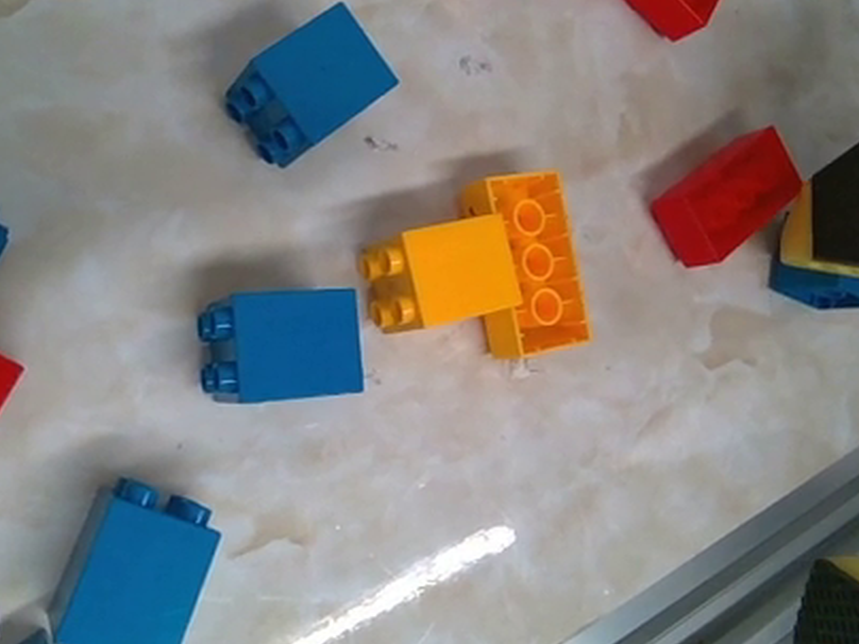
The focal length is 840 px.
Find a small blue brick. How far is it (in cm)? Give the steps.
Location: (319, 75)
Endpoints: (247, 128), (369, 40)
Span in the image = √((369 - 247)² + (128 - 40)²) = 150 px
Actual span ≈ 4.8 cm
Depth = focal length · actual span / span in the image = 840 · 4.8 / 150 = 26.9 cm
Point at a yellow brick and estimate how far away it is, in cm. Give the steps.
Location: (551, 319)
Endpoints: (506, 176), (542, 351)
Span in the image = √((542 - 506)² + (351 - 176)²) = 179 px
Actual span ≈ 6.3 cm
Depth = focal length · actual span / span in the image = 840 · 6.3 / 179 = 29.6 cm
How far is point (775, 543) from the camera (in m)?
0.360
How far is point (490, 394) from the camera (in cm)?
30.6
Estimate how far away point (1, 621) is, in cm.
23.2
